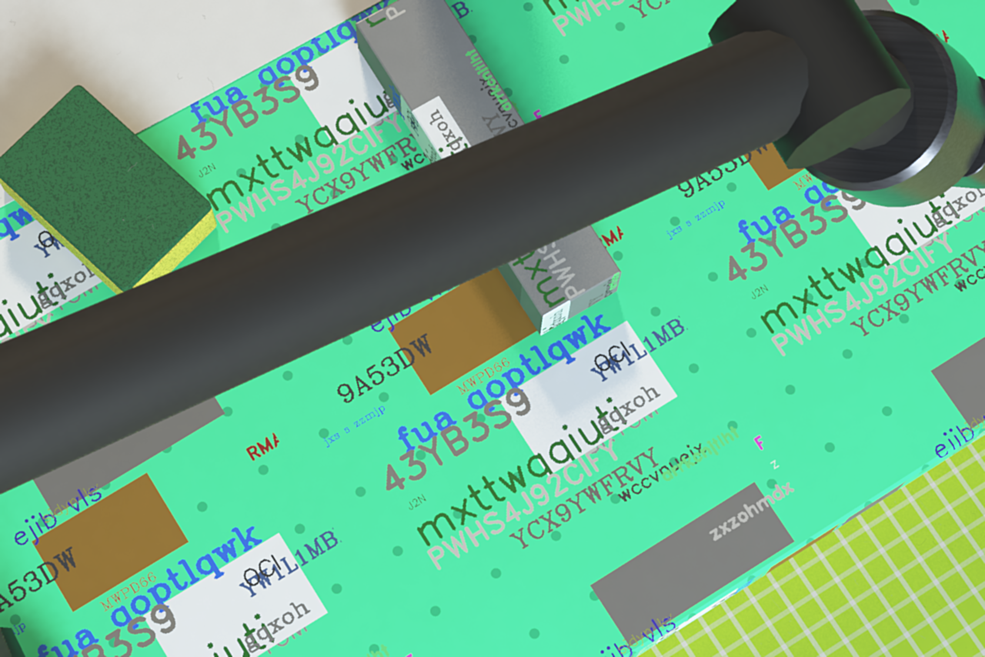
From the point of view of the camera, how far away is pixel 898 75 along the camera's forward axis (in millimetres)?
842

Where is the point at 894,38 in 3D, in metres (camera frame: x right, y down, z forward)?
(0.161, -0.116, 0.917)

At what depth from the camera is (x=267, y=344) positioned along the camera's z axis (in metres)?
0.710

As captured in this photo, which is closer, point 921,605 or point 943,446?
point 943,446

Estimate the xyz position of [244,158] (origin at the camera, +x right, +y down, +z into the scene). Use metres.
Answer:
(-0.134, -0.092, 1.238)

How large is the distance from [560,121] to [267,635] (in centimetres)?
46.9

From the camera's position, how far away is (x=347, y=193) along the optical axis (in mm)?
1234

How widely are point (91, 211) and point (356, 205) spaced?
0.482 meters

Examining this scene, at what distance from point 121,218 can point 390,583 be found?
23.6 centimetres

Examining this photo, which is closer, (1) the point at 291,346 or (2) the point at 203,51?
(1) the point at 291,346

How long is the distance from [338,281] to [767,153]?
0.564 metres

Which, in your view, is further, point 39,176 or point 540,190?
point 39,176

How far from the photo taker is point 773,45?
0.829 meters

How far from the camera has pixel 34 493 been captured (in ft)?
3.892

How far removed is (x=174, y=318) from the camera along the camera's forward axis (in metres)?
0.693

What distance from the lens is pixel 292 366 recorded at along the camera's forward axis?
47.53 inches

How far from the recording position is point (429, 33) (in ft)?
4.006
